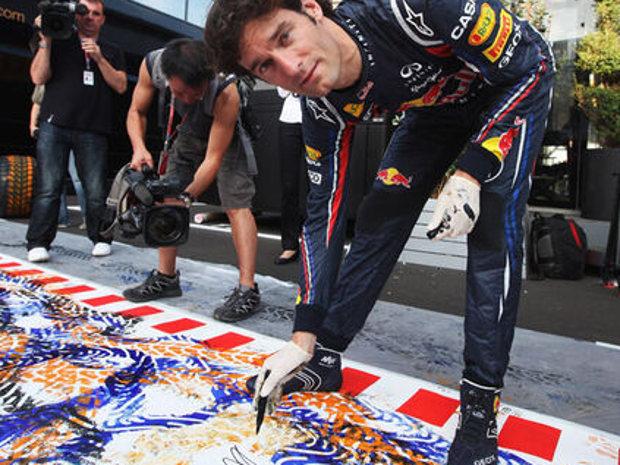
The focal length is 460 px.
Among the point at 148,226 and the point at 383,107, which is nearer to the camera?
the point at 383,107

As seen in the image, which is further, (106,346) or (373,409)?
(106,346)

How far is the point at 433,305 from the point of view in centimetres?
234

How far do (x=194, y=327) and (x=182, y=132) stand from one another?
2.95ft

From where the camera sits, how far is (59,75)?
273cm

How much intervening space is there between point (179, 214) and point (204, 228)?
3.00 meters

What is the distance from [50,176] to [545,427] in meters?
2.79

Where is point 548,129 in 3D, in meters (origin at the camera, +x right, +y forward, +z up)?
(2.93, 5.38, 1.26)

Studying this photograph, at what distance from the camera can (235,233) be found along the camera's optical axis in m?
2.10

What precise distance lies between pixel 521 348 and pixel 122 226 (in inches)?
62.5

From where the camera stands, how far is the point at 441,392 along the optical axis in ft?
4.35

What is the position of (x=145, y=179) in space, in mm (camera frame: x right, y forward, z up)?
(-649, 1851, 215)

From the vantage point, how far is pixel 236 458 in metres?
0.99

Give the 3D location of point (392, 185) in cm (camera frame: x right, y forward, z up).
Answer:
(22, 121, 13)

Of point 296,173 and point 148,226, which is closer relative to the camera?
point 148,226

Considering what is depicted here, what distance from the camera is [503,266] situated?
1.03 m

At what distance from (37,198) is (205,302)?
1416 millimetres

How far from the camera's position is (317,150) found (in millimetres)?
1205

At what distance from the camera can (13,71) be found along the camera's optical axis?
7.13 meters

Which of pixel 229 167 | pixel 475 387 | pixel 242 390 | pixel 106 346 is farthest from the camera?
pixel 229 167

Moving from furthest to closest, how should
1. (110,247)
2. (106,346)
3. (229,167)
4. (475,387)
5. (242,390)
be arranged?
(110,247) → (229,167) → (106,346) → (242,390) → (475,387)

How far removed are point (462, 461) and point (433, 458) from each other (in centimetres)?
8

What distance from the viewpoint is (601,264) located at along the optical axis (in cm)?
320
